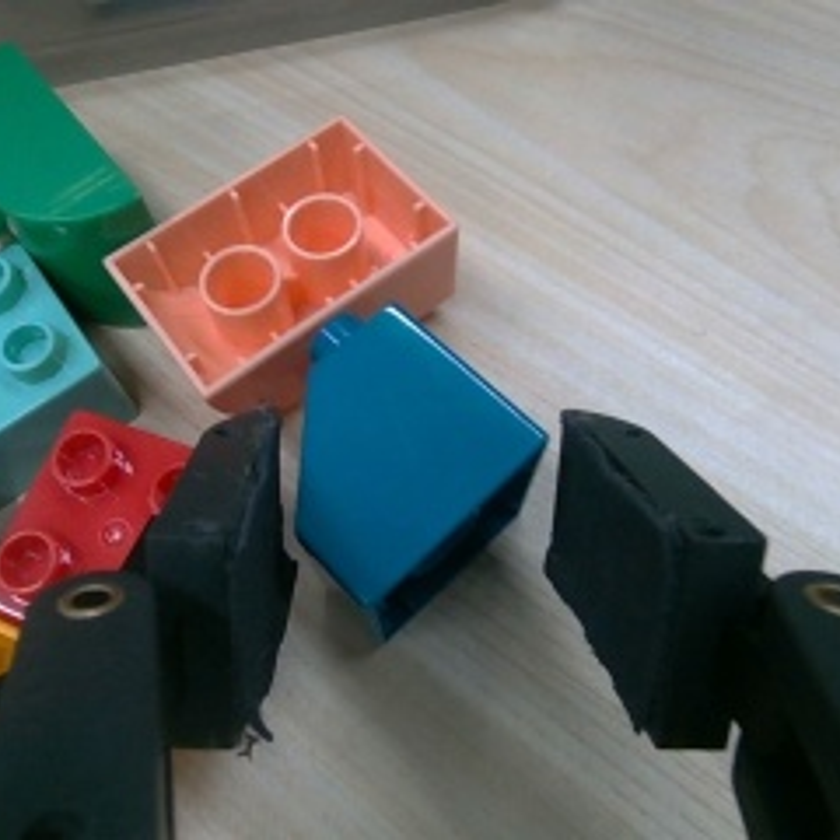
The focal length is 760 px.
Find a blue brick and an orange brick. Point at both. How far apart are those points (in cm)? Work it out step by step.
Blue brick: at (411, 460), depth ≈ 8.7 cm
Orange brick: at (292, 264), depth ≈ 12.4 cm
Gap in the image plane ≈ 3.4 cm
Depth gap = 12.4 - 8.7 = 3.7 cm
Straight-line distance = sqrt(gap in the image plane^2 + depth gap^2) = sqrt(3.4^2 + 3.7^2) = 5.0 cm
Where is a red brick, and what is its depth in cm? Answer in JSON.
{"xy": [75, 509], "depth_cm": 11.1}
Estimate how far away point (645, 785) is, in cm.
10.6
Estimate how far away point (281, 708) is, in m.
0.114
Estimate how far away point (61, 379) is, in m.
0.119
